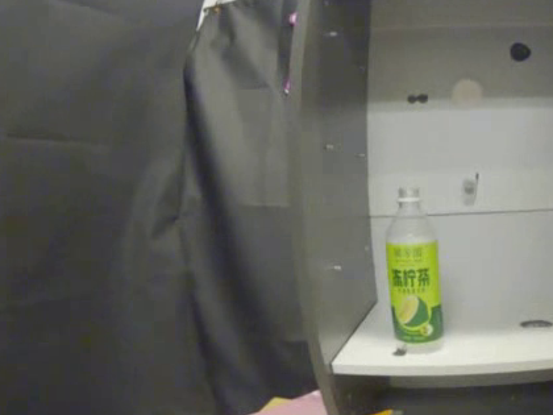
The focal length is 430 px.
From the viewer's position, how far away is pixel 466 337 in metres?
0.497

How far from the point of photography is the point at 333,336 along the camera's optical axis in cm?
52.6

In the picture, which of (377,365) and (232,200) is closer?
(377,365)

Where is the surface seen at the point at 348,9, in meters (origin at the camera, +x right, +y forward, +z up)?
(0.084, 0.601, 0.350)

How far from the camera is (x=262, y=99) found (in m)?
1.269

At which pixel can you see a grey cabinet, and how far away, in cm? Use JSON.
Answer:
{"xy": [333, 106], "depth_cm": 57.6}

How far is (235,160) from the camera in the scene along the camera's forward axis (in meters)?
1.258

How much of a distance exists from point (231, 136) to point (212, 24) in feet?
1.717

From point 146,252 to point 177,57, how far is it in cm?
69.3

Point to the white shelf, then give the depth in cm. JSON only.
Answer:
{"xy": [491, 349], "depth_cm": 43.8}

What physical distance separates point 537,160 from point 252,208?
0.802 meters

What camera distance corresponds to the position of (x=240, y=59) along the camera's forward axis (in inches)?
52.33

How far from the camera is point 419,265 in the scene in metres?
0.472

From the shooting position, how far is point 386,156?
71.2cm

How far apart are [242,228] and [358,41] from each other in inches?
28.12

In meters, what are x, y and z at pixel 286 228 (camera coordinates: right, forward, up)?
(0.026, 1.169, -0.064)

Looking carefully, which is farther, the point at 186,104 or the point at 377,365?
the point at 186,104

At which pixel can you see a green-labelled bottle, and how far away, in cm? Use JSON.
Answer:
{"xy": [414, 287], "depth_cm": 47.5}

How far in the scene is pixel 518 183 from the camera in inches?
24.27

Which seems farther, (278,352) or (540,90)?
(278,352)
